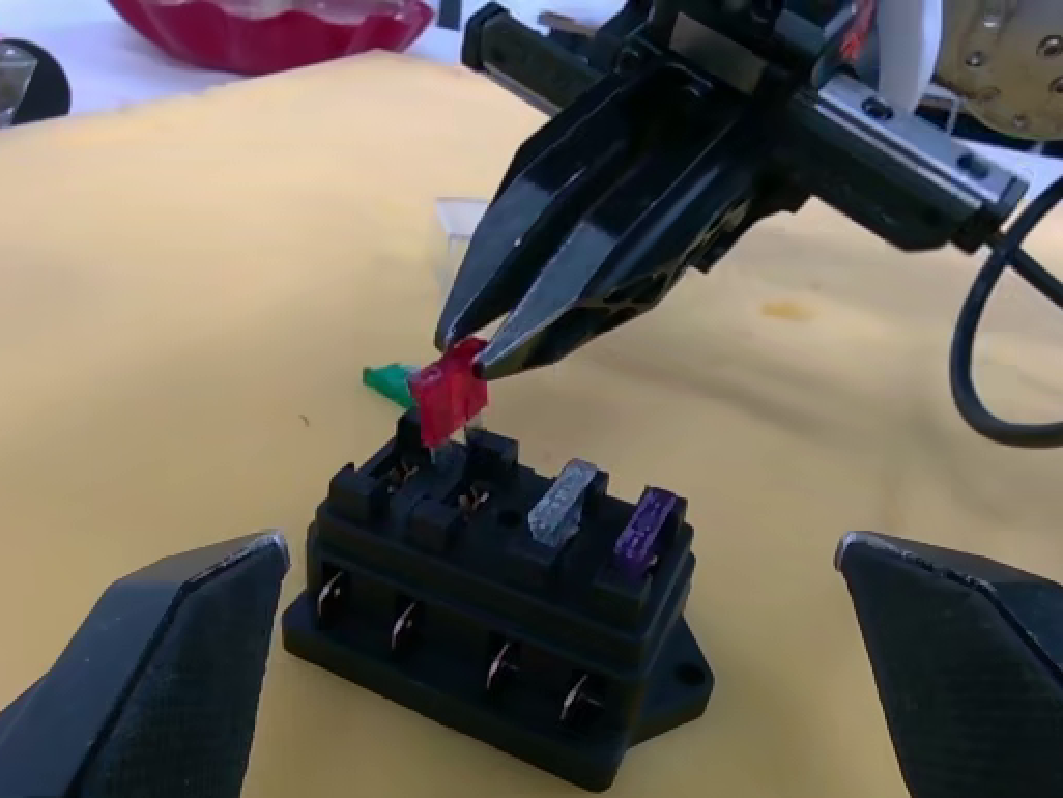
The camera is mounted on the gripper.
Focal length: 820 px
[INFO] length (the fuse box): 8 centimeters.
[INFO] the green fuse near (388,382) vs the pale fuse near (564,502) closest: The pale fuse.
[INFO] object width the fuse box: 5 centimeters.
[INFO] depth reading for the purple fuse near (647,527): 13 centimeters.
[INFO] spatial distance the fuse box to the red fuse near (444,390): 4 centimeters.
